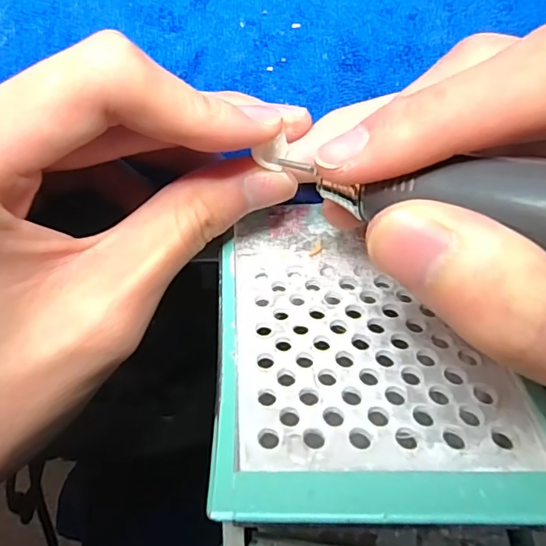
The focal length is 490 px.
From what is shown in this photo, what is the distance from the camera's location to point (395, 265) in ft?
0.324

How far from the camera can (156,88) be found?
9.7 cm

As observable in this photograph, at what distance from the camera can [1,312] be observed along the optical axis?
0.106 m

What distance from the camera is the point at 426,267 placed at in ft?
0.316

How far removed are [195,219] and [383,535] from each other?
85 mm

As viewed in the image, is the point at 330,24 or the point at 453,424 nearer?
the point at 453,424

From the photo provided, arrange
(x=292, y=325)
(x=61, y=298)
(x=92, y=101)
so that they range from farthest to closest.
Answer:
1. (x=292, y=325)
2. (x=61, y=298)
3. (x=92, y=101)

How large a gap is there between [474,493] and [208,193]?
84 mm

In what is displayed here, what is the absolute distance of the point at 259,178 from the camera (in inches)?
5.15

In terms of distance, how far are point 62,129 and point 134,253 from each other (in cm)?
4.0

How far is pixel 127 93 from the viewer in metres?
0.094

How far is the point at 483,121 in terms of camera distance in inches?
3.59

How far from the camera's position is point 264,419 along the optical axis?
12.3 centimetres

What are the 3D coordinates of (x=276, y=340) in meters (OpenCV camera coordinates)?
(0.000, 0.017, 0.138)

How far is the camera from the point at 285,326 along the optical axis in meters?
0.141

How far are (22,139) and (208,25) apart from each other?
0.090 metres

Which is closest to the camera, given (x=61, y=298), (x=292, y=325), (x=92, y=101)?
(x=92, y=101)

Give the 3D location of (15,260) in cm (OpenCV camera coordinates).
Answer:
(-5.7, -0.3, 10.4)

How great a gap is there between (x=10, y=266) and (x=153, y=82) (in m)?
0.052

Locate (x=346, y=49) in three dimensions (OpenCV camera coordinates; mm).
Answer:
(24, -74, 155)

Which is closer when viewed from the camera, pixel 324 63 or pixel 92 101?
pixel 92 101
